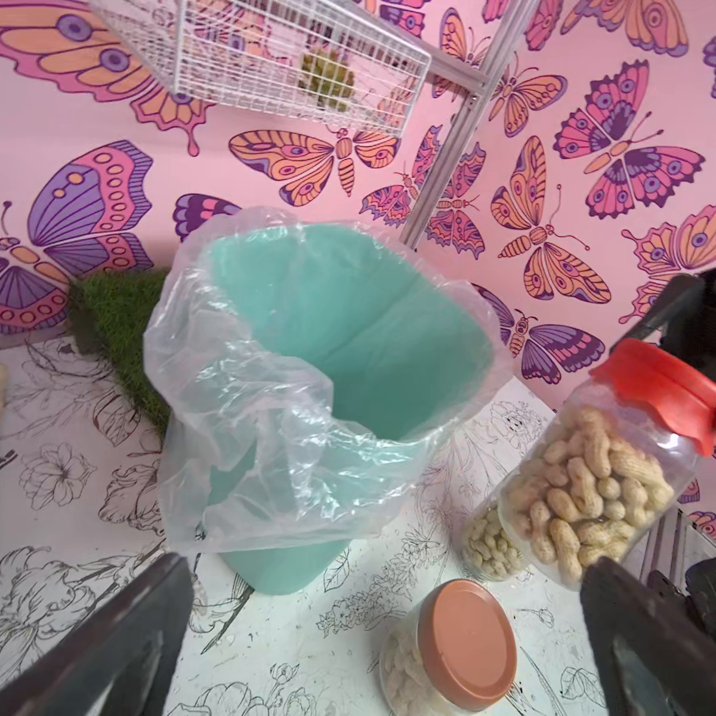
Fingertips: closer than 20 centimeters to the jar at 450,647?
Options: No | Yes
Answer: No
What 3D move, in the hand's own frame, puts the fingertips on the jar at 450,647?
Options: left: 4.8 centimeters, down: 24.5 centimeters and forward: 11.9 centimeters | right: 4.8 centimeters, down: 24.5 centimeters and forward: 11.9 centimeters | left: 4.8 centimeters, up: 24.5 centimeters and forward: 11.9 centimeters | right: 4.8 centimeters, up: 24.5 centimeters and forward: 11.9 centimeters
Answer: right: 4.8 centimeters, down: 24.5 centimeters and forward: 11.9 centimeters
